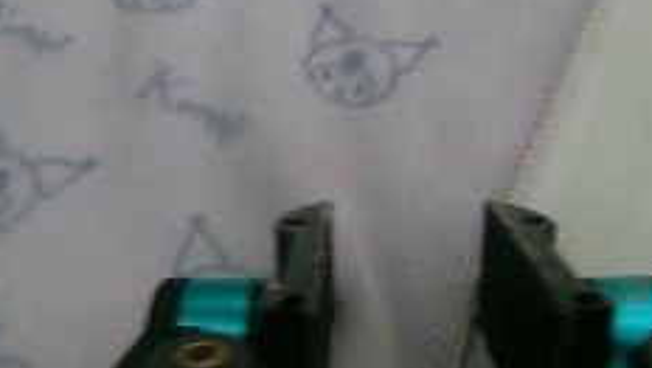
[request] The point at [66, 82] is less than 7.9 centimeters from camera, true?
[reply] no
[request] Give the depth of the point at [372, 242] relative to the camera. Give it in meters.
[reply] 0.117 meters
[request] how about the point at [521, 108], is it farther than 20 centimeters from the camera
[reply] no
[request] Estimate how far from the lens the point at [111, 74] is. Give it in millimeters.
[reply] 141 millimeters
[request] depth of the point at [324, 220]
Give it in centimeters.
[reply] 9.3 centimeters
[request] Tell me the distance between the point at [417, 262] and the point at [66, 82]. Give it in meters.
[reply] 0.088 meters
